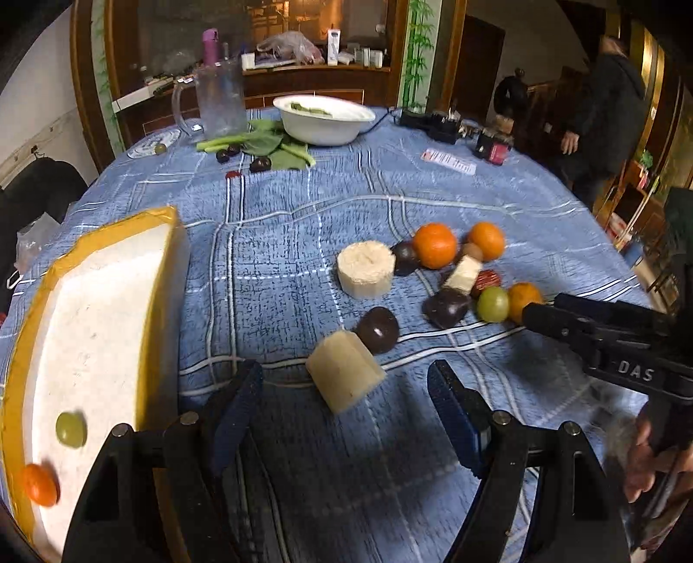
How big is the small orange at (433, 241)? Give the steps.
True size ~ 3.4 cm
Endpoints: (425, 225), (446, 265)
Apparent size = sqrt((446 - 425)**2 + (265 - 225)**2) = 45 px
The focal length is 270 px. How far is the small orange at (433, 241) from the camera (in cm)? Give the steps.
Depth = focal length * true size / apparent size = 270 * 3.4 / 45 = 20.4 cm
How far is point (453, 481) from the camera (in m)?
0.107
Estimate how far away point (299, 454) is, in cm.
11.7
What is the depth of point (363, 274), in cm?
16.4
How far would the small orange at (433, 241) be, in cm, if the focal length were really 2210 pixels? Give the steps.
Depth = focal length * true size / apparent size = 2210 * 3.4 / 45 = 167.0 cm
